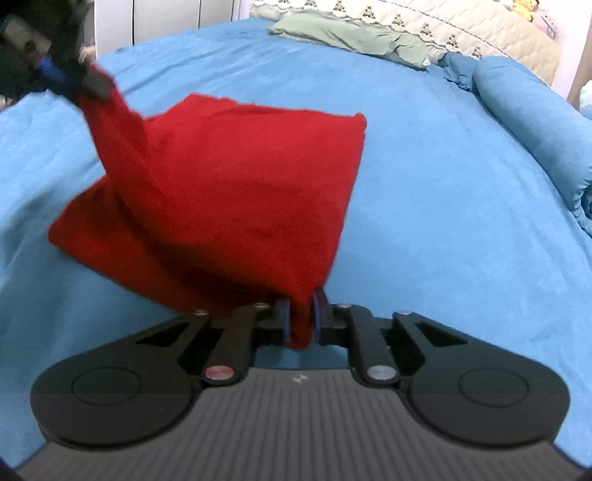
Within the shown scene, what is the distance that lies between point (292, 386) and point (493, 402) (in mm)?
48

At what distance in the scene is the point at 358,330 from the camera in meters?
0.082

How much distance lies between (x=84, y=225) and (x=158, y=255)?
7.1 centimetres

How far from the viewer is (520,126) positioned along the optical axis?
509 mm

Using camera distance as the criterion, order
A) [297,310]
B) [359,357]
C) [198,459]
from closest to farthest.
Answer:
[198,459] < [359,357] < [297,310]

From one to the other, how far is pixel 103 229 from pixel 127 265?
38 mm

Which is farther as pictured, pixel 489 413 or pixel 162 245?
pixel 162 245

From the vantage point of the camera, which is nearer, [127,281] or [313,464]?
[313,464]

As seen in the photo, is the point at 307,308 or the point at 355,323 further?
the point at 307,308

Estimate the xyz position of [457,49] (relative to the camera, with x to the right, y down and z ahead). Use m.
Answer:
(0.787, -0.990, 0.956)

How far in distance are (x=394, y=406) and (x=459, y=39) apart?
1.592 meters

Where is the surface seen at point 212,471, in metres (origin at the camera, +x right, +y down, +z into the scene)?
(-0.015, 0.039, 0.032)

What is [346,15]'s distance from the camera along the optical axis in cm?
101.2

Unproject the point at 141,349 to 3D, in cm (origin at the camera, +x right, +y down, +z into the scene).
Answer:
(-4.6, 3.0, 6.4)

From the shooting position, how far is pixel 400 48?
92.2 cm

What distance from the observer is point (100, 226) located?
0.155 metres

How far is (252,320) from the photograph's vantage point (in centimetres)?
9.1

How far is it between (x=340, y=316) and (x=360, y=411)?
5.5 centimetres

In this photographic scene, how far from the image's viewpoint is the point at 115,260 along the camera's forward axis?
0.148 m

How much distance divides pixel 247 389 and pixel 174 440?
2.1 centimetres

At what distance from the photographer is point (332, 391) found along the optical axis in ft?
0.180

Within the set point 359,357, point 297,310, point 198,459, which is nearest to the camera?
point 198,459

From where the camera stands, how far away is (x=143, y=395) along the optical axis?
0.048m
